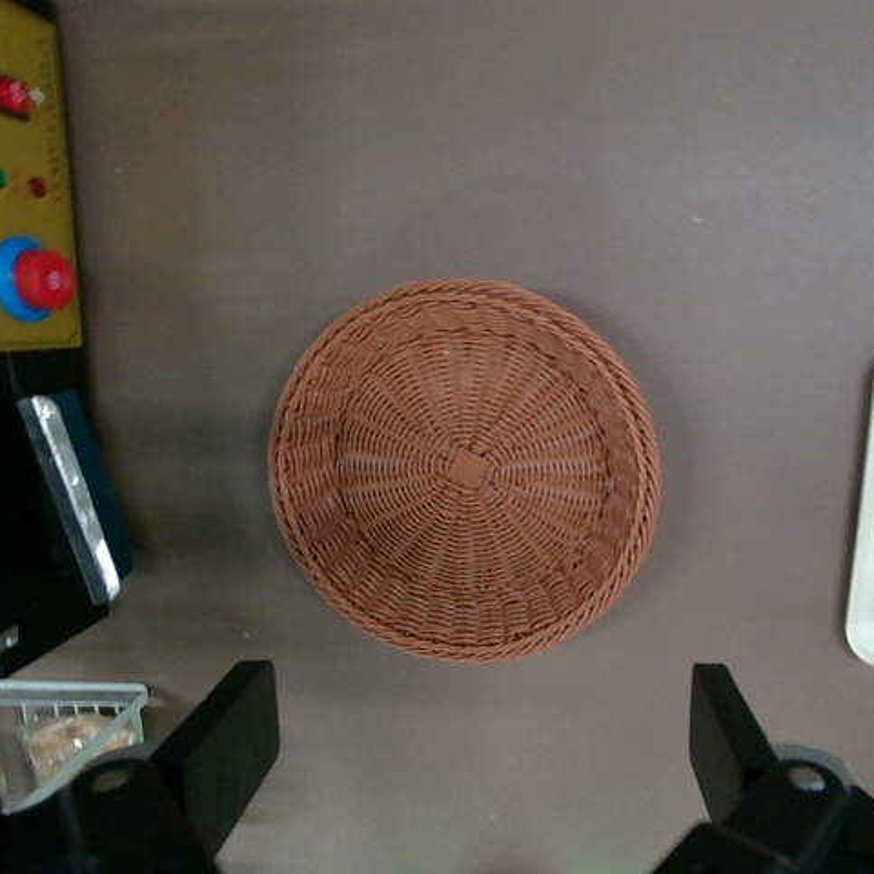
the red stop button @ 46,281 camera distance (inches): 19.6
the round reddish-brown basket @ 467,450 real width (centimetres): 28.9
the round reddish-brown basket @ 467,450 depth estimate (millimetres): 559
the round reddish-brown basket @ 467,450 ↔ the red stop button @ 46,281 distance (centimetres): 32.2
